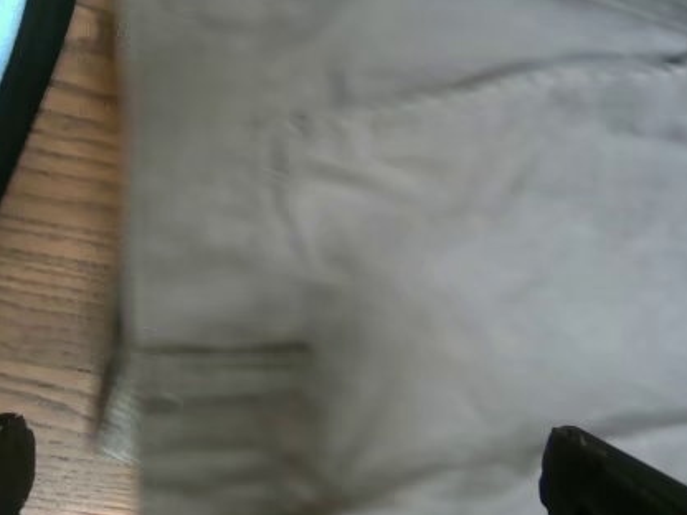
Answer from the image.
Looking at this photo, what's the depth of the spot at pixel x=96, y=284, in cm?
approx. 18.2 cm
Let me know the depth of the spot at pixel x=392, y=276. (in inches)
approx. 8.3 in
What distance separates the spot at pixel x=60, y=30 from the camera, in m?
approx. 0.163 m
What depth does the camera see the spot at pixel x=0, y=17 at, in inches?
approx. 5.9 in
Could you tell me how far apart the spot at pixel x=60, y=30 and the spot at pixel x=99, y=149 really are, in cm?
approx. 3.9 cm
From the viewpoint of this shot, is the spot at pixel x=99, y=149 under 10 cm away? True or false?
false
